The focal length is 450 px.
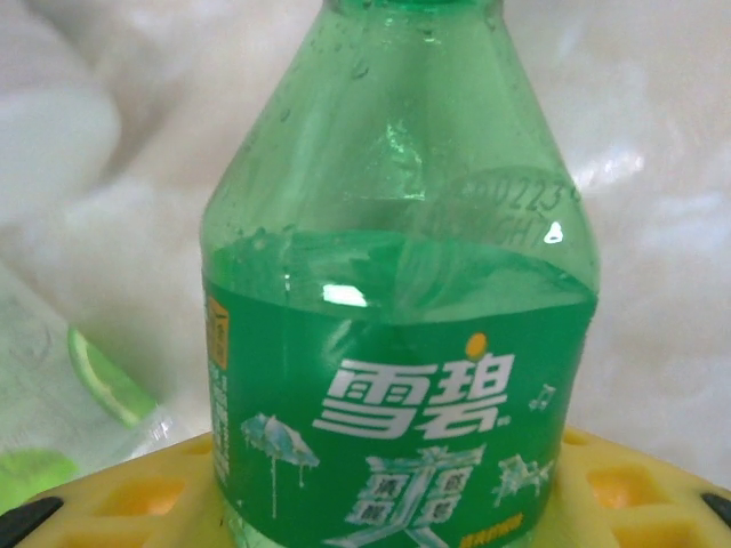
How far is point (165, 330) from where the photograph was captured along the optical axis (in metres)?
0.13

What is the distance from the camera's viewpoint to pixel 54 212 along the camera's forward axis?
123 mm

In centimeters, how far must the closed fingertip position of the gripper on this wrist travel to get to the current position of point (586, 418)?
6.1

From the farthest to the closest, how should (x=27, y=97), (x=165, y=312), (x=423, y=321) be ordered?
1. (x=165, y=312)
2. (x=27, y=97)
3. (x=423, y=321)

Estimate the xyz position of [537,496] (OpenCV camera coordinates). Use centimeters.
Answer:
(2.4, 3.0, 6.2)

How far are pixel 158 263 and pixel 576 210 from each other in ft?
0.35

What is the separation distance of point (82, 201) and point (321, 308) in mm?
103

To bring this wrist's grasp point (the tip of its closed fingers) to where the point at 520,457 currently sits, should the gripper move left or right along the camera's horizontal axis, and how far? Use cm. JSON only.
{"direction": "right", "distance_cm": 1.9}

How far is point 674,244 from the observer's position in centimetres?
10.5

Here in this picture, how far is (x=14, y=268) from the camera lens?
0.420ft

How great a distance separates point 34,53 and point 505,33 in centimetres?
9.3

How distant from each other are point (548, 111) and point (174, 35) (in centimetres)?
9.1

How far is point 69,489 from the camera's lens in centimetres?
6.5

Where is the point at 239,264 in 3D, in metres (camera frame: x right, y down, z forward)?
(-0.016, -0.002, 0.057)

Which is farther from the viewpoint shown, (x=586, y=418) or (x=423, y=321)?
(x=586, y=418)

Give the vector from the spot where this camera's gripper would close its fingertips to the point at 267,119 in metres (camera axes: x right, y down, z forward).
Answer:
(-0.023, -0.072, 0.009)

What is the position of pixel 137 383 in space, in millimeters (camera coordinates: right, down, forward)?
(-67, 31, 131)

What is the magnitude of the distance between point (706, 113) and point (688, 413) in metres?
0.07

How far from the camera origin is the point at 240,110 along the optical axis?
11.1 cm

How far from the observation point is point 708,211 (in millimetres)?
102

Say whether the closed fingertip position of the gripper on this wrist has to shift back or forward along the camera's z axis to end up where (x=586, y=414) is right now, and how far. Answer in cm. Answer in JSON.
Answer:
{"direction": "forward", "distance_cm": 2.3}

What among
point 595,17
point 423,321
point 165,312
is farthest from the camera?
point 165,312

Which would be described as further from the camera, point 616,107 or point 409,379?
point 616,107

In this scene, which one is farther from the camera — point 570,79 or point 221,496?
point 570,79

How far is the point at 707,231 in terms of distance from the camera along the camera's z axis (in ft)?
0.34

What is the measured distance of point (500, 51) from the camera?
99 mm

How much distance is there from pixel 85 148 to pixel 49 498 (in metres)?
0.07
